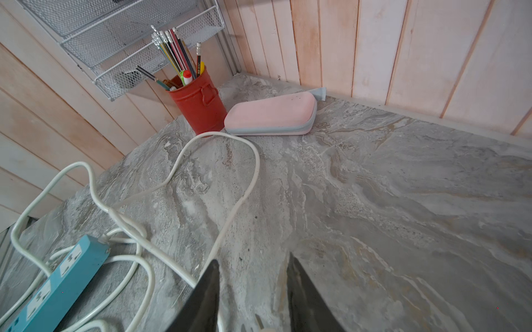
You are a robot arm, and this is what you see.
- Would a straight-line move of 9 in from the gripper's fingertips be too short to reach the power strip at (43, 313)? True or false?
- true
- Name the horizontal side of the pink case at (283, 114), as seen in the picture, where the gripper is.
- left
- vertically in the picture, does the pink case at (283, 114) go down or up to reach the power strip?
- down
